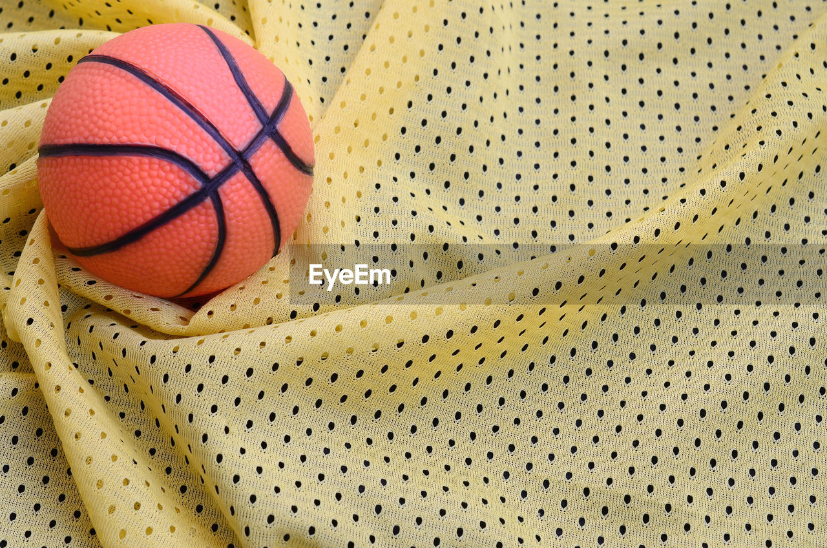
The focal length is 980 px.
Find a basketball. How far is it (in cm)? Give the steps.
Location: (174, 159)
Opposite edges: (44, 207), (303, 112)
Apparent span = sqrt((303 - 44)^2 + (207 - 112)^2) = 276 px
Physical span: about 6.5 cm
Distance = focal length * physical span / apparent span = 980 * 6.5 / 276 = 23.1 cm
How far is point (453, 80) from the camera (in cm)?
29.6
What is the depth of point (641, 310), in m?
0.28
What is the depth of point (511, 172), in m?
0.30
